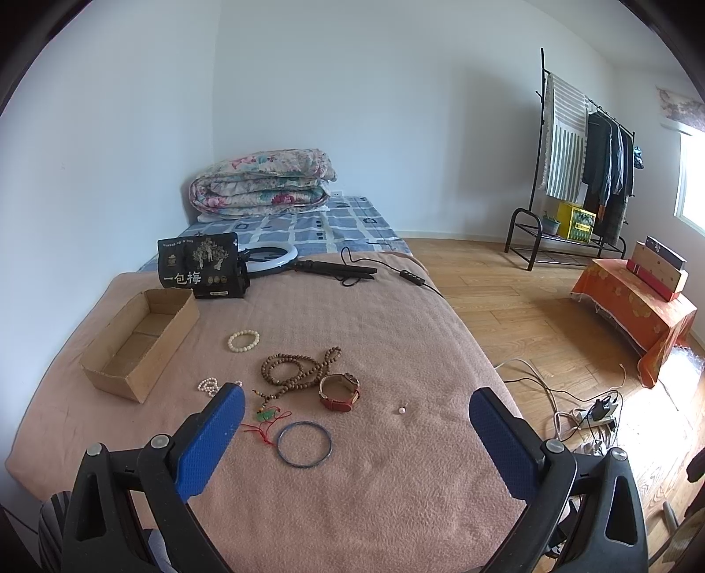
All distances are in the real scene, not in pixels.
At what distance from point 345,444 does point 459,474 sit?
15.0cm

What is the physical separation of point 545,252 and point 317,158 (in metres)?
1.954

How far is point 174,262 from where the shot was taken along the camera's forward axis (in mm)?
549

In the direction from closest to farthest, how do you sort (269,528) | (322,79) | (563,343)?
(269,528) < (563,343) < (322,79)

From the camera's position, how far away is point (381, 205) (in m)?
1.791

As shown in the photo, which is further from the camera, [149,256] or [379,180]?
[379,180]

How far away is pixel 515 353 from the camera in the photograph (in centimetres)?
91.8

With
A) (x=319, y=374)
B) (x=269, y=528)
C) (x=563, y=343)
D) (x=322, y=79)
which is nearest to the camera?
(x=269, y=528)

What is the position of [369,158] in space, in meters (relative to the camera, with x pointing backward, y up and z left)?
(-1.600, 0.972, -0.102)

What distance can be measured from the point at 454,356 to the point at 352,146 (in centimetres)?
157.5

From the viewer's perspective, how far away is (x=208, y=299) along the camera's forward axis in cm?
58.3

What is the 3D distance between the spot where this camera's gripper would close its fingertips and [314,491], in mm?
219

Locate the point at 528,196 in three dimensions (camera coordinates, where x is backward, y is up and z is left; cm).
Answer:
(-180.7, 92.4, -146.7)

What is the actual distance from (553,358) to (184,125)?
80.19 inches

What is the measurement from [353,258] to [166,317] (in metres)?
0.519

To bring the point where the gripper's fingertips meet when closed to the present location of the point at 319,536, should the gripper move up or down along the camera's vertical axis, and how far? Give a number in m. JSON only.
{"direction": "down", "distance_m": 0.205}

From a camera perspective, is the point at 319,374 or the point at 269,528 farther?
the point at 319,374

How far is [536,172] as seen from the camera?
1362mm

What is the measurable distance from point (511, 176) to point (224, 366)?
7.445 feet

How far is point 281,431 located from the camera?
321mm

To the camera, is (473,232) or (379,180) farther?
(473,232)

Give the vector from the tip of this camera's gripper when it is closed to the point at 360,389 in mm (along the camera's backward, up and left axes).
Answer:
(-259, -86, -8)

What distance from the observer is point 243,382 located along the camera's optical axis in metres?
0.386

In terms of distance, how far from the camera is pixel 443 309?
583mm

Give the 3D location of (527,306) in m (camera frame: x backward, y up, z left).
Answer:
(-1.198, -0.002, -0.891)

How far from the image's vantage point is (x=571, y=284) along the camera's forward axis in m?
1.452

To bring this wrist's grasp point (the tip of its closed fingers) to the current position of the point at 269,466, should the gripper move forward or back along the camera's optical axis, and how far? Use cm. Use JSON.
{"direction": "forward", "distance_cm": 14.7}
